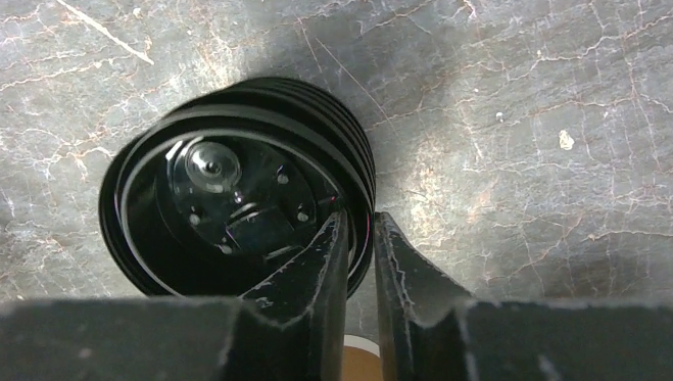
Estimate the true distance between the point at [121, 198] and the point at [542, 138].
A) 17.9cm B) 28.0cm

A

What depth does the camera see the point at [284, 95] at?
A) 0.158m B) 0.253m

A

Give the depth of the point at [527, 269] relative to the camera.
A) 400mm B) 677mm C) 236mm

C

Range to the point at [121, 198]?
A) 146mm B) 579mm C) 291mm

A

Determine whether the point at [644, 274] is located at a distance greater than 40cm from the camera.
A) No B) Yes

A

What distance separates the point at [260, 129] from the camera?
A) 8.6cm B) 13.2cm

B

